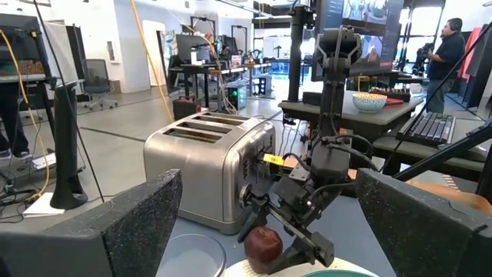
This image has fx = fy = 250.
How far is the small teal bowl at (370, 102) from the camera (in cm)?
99.2
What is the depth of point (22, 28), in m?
2.324
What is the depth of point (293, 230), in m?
0.404
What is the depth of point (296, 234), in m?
0.399
